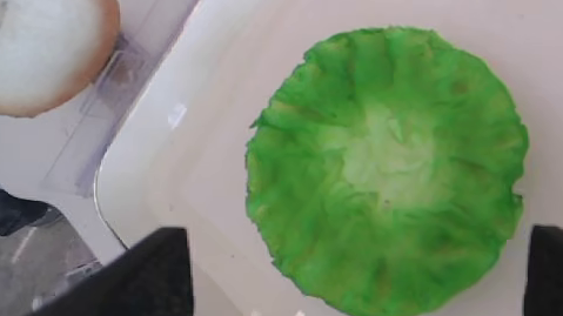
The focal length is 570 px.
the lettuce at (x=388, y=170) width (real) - 117 millimetres
